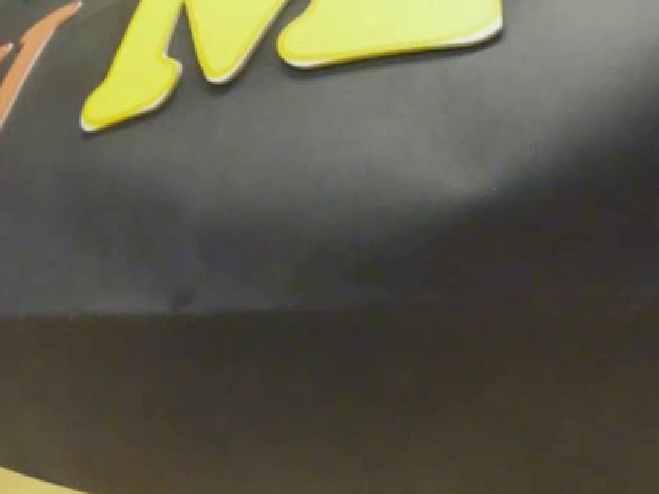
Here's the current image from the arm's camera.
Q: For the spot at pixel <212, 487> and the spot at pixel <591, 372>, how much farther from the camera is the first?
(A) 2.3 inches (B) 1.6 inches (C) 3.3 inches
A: (C)
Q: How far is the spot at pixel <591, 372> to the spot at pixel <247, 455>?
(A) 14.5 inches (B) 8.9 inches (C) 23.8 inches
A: (B)
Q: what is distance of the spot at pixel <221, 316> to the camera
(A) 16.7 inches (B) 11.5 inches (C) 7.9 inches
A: (B)
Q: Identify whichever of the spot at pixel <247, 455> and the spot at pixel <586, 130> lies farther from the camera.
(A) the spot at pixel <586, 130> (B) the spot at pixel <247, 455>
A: (B)
